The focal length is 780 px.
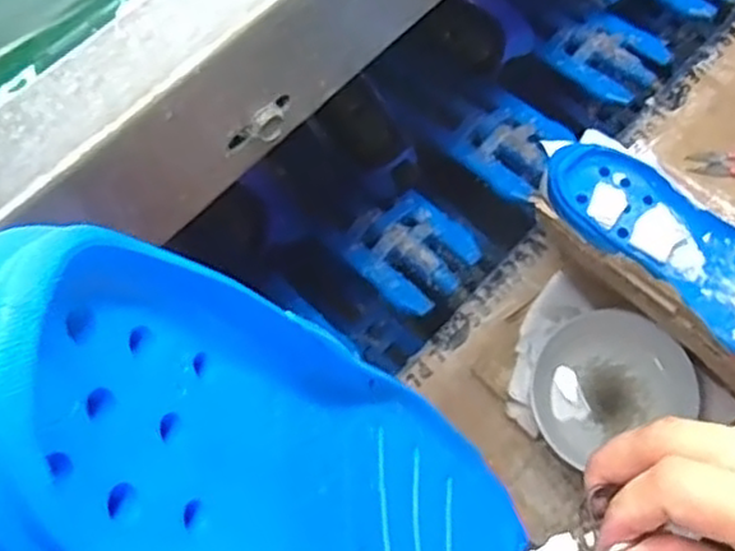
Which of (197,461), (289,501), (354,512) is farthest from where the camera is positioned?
(354,512)

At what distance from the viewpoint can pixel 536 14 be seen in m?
0.764

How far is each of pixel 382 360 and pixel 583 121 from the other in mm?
384

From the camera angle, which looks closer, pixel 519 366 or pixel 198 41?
pixel 198 41

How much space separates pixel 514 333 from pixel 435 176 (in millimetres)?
320

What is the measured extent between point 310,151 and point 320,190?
1.43 inches

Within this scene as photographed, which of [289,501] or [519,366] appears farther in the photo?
[519,366]

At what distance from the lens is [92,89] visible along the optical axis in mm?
285

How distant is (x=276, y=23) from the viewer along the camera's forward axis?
0.299 meters

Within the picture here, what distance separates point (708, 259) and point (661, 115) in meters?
0.168

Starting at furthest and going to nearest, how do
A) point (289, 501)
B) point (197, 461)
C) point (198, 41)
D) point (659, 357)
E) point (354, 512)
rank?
1. point (659, 357)
2. point (198, 41)
3. point (354, 512)
4. point (289, 501)
5. point (197, 461)

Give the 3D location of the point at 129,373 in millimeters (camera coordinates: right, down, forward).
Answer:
(-49, 20, 179)

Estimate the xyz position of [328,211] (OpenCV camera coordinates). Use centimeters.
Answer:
(-3.1, -5.9, 69.7)

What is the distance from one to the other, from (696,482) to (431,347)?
37.5cm

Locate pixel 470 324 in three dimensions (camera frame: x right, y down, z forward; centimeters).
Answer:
(8.4, 3.7, 62.0)

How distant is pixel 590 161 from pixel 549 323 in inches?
5.04

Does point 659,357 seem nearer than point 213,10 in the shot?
No

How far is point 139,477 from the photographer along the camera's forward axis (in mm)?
174

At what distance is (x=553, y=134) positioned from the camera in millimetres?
713

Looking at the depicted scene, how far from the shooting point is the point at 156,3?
0.965 feet

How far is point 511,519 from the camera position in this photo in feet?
1.031

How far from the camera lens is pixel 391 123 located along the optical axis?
71.0cm

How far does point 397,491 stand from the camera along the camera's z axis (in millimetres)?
274
